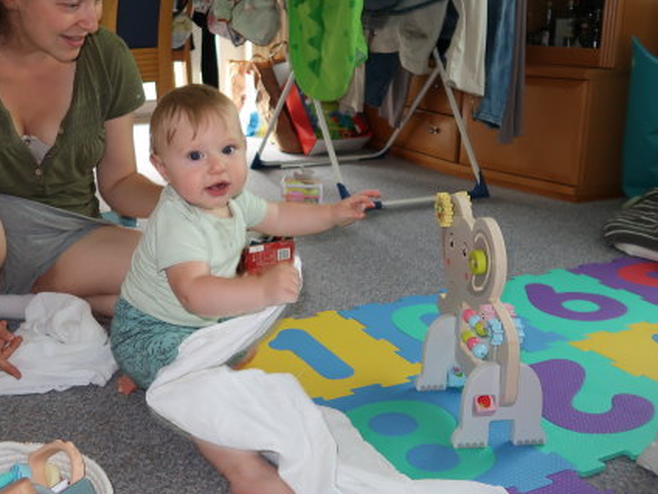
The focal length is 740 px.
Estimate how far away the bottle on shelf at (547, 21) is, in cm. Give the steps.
Endpoints: (549, 1), (545, 46)
True size ≈ 15.7 cm
Size in the image = √((549 − 545)² + (46 − 1)²) = 45 px
Depth = focal length × true size / size in the image = 740 × 15.7 / 45 = 258.2 cm
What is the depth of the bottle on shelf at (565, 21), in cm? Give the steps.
Endpoints: (568, 0), (566, 47)
True size ≈ 16.0 cm
Size in the image = √((568 − 566)² + (47 − 0)²) = 47 px
Depth = focal length × true size / size in the image = 740 × 16.0 / 47 = 251.9 cm
